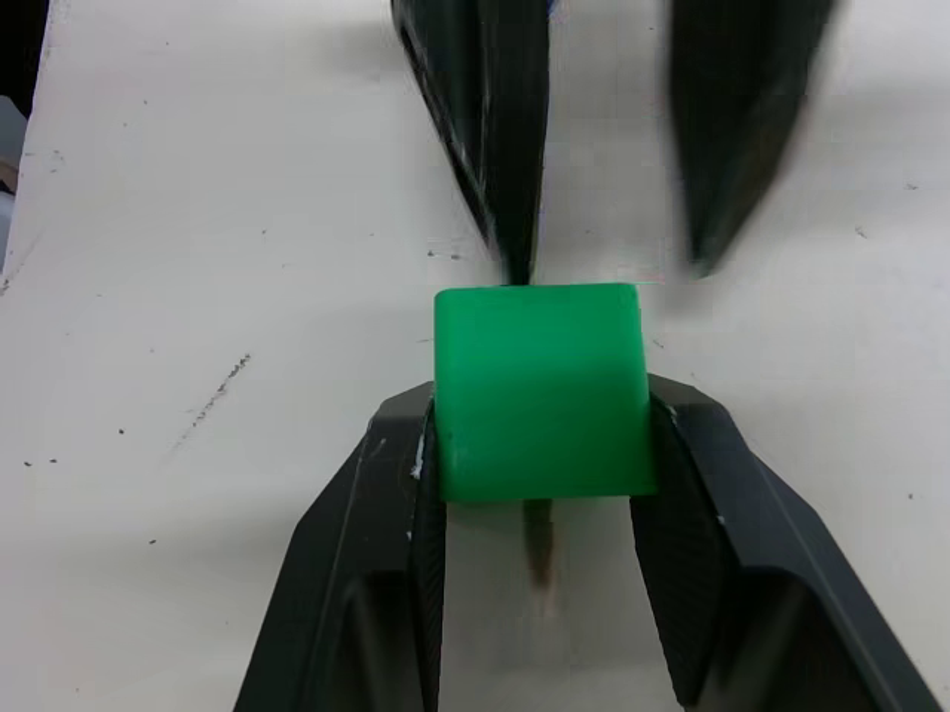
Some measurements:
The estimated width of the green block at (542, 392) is 29 mm.
